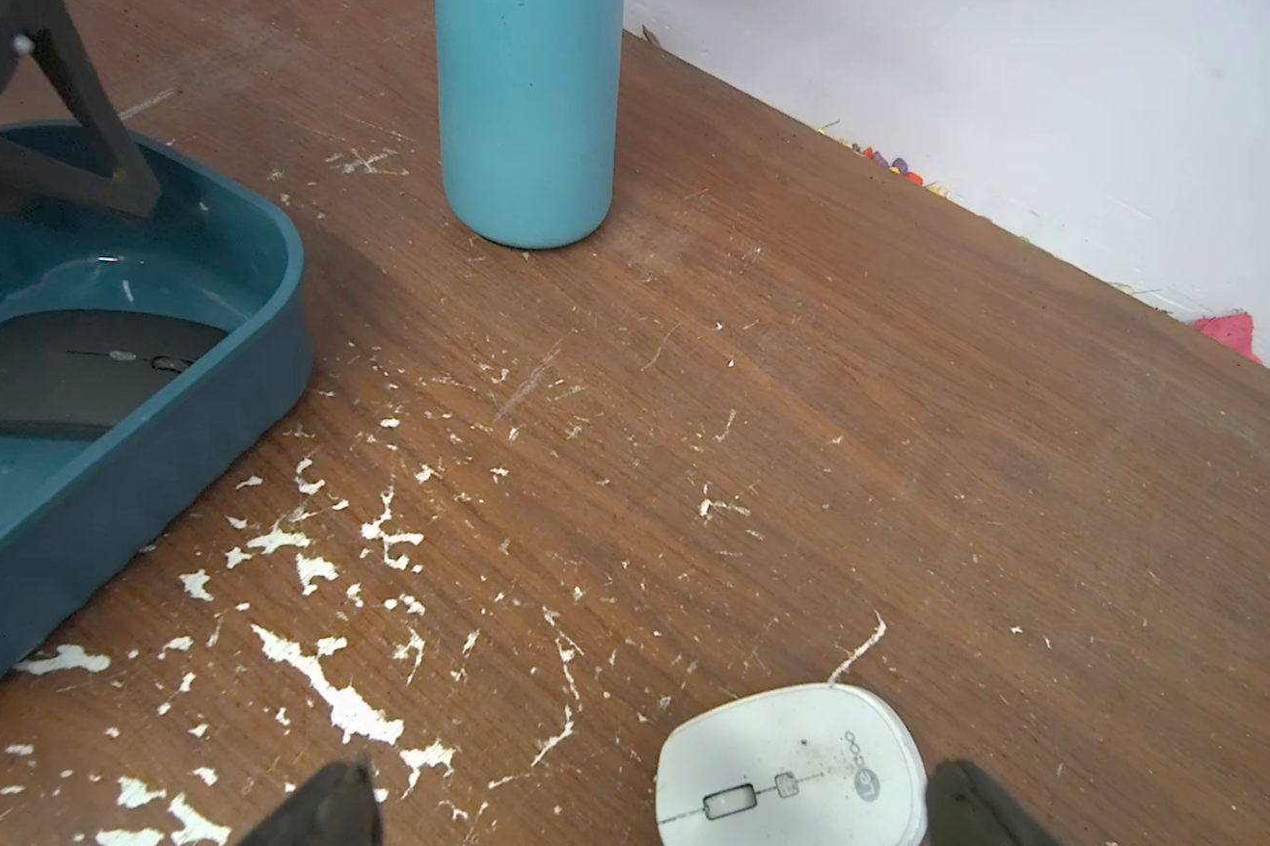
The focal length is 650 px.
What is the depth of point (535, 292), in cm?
35.9
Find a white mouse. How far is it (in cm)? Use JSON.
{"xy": [787, 775], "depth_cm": 21.8}
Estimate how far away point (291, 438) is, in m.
0.28
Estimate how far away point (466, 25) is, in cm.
29.0
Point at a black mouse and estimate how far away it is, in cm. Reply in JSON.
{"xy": [54, 377], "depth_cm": 25.3}
